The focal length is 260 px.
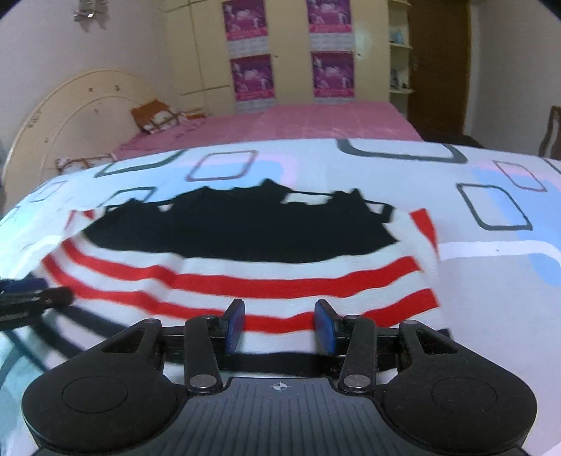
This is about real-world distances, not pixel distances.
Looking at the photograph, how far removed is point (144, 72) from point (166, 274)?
7.471 feet

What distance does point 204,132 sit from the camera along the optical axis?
163.9cm

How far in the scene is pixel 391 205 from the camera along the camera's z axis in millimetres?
290

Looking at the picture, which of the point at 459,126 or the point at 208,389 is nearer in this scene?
the point at 208,389

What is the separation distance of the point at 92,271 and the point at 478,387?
31.6 cm

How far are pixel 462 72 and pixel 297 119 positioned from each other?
2.504 meters

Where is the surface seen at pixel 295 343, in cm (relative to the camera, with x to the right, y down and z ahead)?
(1.1, 6.7, 16.3)

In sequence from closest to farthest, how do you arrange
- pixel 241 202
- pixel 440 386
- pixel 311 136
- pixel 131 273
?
pixel 440 386, pixel 131 273, pixel 241 202, pixel 311 136

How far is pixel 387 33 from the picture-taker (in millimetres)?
1671

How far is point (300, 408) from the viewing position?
0.160ft

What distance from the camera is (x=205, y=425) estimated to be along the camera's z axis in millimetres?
42

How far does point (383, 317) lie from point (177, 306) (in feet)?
0.502

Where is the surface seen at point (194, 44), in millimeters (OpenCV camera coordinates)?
(-818, -1898, 1886)

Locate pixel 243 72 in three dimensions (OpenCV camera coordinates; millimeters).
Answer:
(-338, -1607, 2087)

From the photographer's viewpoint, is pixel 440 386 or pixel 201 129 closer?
pixel 440 386

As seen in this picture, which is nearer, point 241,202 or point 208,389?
point 208,389

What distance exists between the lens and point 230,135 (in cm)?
147.6

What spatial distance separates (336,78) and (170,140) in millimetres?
1581

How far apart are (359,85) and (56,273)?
8.477ft

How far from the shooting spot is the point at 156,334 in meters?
0.077

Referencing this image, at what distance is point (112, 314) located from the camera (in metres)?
0.180

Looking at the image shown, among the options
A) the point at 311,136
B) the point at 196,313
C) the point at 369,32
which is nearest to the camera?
the point at 196,313

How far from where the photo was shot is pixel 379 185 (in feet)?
1.071
